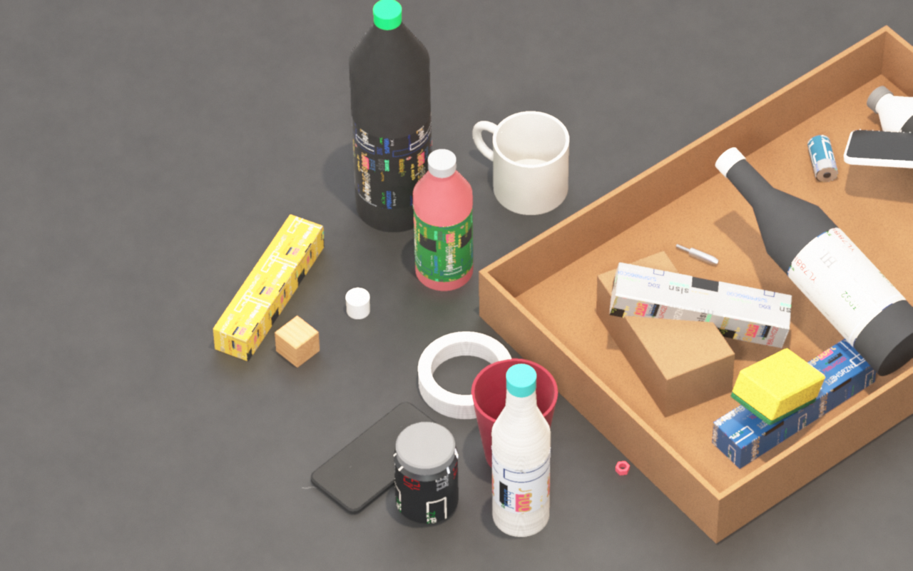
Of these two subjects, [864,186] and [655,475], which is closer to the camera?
[655,475]

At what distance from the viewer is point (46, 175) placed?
420.2cm

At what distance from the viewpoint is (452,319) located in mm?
4054

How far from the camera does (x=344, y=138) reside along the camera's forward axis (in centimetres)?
423.3

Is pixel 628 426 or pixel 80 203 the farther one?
pixel 80 203

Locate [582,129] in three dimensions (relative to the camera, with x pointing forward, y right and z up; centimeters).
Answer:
(423.8, 14.5, 18.0)

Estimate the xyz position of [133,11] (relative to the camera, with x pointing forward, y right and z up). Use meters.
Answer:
(4.372, -0.385, 0.326)

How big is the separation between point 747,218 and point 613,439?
0.357m

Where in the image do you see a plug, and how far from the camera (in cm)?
(700, 255), 409.6 cm

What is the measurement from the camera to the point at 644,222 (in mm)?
4140

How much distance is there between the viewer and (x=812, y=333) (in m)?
4.031

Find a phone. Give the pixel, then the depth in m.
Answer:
(366,462), 3.916 m

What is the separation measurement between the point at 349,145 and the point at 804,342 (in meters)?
0.587

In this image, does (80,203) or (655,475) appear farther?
(80,203)

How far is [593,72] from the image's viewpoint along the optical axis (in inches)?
169.20

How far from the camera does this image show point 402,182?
160.51 inches

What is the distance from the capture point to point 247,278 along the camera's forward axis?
4.049m

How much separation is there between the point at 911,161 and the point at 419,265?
0.560m

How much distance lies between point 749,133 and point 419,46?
0.433 m
